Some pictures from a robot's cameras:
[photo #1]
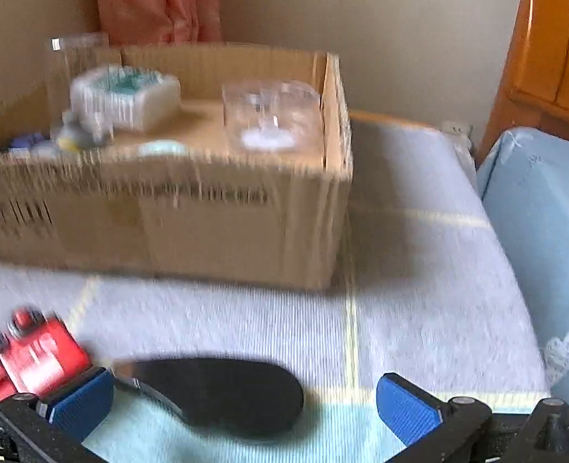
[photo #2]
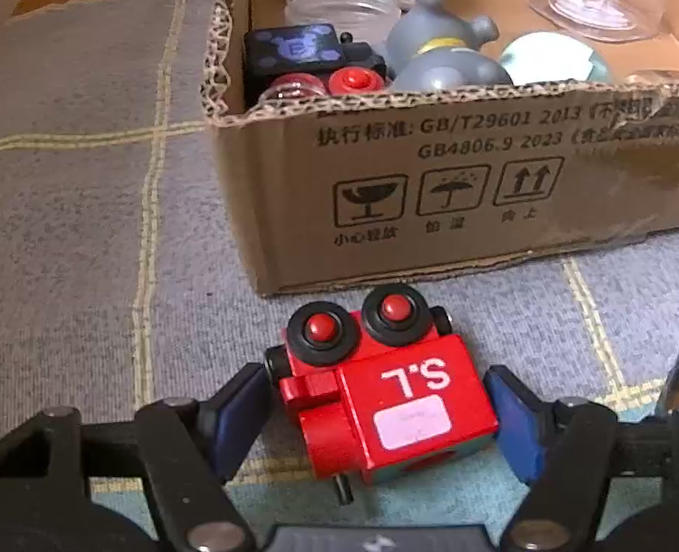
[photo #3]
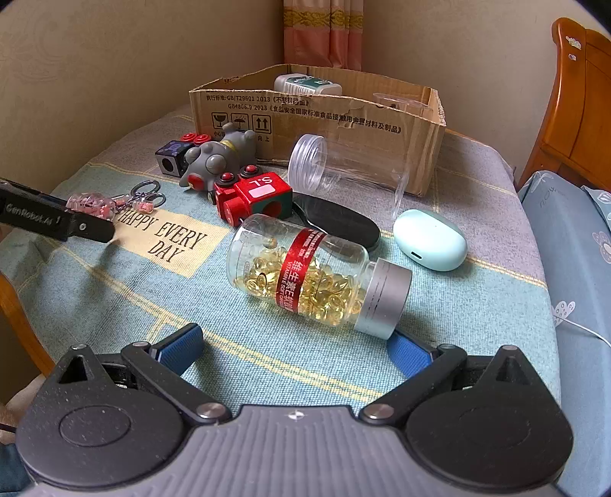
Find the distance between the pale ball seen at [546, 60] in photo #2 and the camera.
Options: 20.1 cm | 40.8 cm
20.1 cm
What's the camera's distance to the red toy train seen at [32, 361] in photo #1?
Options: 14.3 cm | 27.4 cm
14.3 cm
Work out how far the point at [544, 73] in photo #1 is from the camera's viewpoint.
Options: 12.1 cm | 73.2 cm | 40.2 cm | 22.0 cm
73.2 cm
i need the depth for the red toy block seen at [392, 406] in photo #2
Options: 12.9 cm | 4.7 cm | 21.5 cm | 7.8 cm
12.9 cm
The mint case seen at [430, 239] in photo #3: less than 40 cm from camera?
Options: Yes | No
Yes
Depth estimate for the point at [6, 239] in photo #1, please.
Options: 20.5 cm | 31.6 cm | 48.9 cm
20.5 cm
